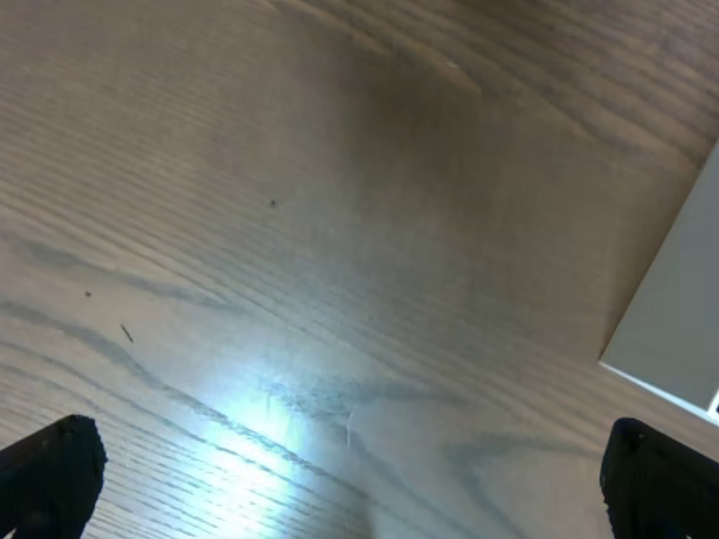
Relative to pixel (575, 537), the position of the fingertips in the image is higher.
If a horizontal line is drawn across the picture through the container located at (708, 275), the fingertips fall below it.
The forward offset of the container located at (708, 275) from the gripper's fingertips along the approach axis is 0.166 m.
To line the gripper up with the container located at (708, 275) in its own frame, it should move 0.185 m to the right and 0.053 m down.
